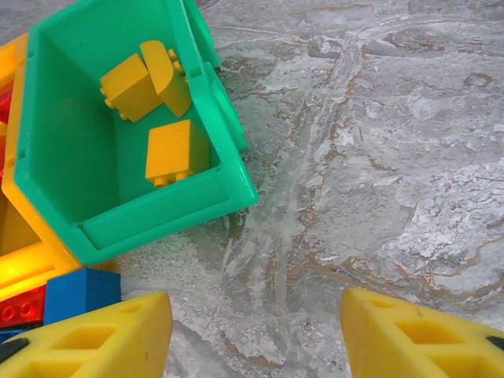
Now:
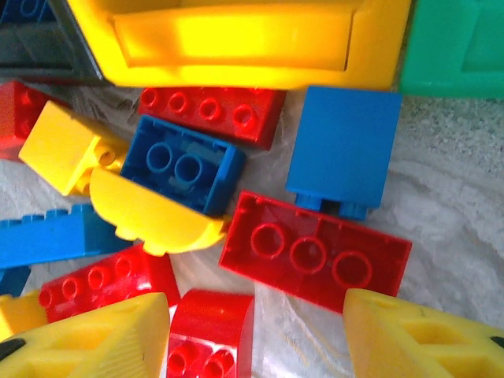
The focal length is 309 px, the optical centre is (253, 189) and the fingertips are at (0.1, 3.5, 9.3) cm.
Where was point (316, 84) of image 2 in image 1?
[50, 278]
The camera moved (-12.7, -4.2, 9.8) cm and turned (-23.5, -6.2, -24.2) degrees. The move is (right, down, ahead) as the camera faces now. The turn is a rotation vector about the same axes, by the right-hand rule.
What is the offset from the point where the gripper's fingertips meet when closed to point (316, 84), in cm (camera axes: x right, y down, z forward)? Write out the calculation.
In image 1: (50, 278)
Lens distortion: small
Without the rotation = (50, 278) rotated by (23.5, 6.2, 24.2) degrees = (99, 70)
Parallax in x = 99 - 316 = -217 px
Pixels from centre = 99 - 253 = -154 px
Depth = (focal length * move right - pixels from centre * move ahead) / parallax = (309 * (-12.7) - (-154) * 9.8) / (-217) = (-3924.3 - (-1509.2)) / (-217) = -2415.1 / (-217) = 11.1 cm
Right of the camera = (x - centre x) * depth / focal length = (316 - 253) * 11.1 / 309 = 2.3 cm
Down from the camera = (y - centre y) * depth / focal length = (84 - 189) * 11.1 / 309 = -3.8 cm
From the fingertips = (right, down, depth) - fingertips = (2.3, -3.8, 11.1) - (0.1, 3.5, 9.3) = (2.2, -7.3, 1.8) cm
Would closing now pinch that exact spot? no
